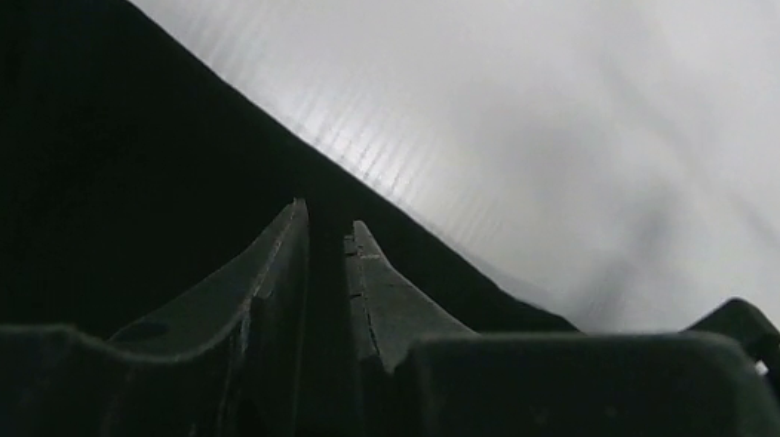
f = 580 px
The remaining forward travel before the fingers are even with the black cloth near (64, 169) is 0.013 m.
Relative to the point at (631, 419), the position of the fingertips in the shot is higher.
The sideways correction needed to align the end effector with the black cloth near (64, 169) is 0.066 m left.
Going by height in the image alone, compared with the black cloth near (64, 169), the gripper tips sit lower.
